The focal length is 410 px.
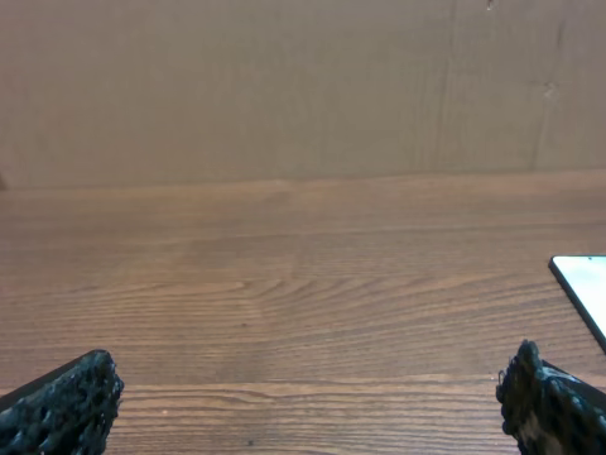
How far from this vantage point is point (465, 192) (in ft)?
1.806

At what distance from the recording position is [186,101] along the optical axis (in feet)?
1.911

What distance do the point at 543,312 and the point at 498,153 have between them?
0.325 meters

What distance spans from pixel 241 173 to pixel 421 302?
1.194 feet

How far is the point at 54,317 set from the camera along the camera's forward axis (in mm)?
382

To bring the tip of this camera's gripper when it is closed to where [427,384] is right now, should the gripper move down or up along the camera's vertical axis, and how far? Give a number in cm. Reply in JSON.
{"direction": "down", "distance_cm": 7.8}

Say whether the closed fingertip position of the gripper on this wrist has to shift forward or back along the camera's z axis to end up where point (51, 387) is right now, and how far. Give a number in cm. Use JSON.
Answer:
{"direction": "back", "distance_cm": 2.1}

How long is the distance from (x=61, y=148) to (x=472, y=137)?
61.1 cm

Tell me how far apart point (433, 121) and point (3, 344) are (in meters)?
0.555

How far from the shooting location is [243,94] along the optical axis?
574 mm

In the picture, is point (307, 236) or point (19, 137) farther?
point (19, 137)

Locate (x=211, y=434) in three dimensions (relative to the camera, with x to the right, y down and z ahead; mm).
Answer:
(-59, 135, 268)

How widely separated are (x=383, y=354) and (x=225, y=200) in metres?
0.341

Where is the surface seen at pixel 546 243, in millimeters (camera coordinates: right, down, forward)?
(263, 17, 432)

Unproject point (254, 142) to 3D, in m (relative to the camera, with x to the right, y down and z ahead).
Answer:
(-0.071, -0.125, 0.606)

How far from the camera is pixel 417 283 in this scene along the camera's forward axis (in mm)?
388

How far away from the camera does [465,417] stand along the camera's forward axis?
264mm

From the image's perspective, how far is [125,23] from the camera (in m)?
0.538

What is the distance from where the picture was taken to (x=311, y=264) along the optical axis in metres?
0.427

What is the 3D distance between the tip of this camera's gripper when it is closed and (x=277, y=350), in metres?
0.242

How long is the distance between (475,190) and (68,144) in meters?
0.593

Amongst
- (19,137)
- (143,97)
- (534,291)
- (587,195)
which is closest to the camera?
(534,291)

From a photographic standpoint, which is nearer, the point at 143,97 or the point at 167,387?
the point at 167,387

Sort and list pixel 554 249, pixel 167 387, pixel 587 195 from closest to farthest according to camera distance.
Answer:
1. pixel 167 387
2. pixel 554 249
3. pixel 587 195

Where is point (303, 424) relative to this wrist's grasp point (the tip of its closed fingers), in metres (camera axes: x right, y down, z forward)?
(-0.002, 0.095, 0.174)

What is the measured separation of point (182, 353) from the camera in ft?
1.090

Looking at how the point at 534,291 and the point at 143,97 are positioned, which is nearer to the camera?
the point at 534,291
